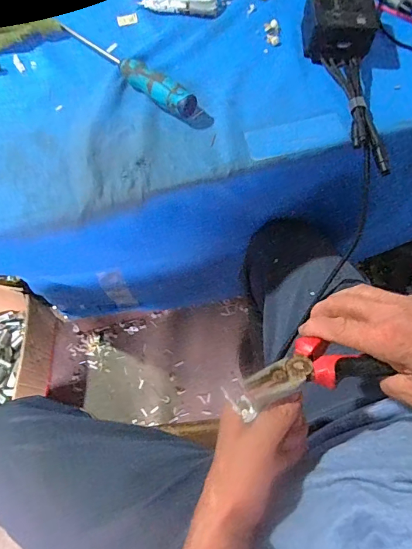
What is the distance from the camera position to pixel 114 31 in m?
0.50

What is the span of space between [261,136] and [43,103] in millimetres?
255

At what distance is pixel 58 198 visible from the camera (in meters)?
0.41

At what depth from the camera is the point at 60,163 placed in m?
0.42

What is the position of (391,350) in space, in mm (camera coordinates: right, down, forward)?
(132, 54, 279)

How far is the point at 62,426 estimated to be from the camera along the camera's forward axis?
1.440 feet

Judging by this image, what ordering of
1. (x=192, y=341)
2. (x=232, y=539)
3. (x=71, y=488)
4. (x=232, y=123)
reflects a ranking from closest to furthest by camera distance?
(x=232, y=539) → (x=71, y=488) → (x=232, y=123) → (x=192, y=341)

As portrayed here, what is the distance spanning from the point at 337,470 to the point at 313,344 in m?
0.10

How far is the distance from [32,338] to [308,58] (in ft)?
2.38

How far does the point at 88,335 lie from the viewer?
1.00m

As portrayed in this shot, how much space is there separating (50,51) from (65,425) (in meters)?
0.45

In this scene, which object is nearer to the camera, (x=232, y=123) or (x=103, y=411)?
(x=232, y=123)

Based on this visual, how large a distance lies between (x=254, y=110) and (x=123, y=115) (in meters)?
0.15

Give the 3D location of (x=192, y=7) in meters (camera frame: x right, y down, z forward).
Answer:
(-0.018, -0.343, 0.505)

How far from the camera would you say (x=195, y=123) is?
1.459 ft

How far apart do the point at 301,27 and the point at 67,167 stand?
34.8cm

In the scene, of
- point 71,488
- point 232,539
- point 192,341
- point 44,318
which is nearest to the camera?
point 232,539

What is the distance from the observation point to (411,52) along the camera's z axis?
48.7 centimetres

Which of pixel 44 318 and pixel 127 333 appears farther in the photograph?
pixel 127 333

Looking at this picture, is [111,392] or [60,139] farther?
[111,392]

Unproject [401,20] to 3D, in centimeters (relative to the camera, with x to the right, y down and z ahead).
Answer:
(25.4, -32.9, 50.9)

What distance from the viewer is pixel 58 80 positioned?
46.9 cm

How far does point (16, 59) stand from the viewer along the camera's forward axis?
18.74 inches
